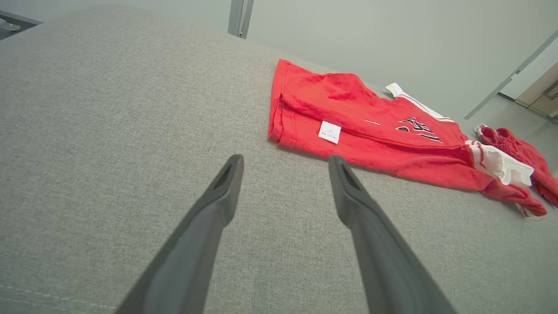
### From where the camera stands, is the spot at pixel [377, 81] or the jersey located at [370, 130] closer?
The jersey located at [370, 130]

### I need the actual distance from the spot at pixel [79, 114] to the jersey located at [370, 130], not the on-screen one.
32.1cm

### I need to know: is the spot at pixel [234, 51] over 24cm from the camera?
Yes

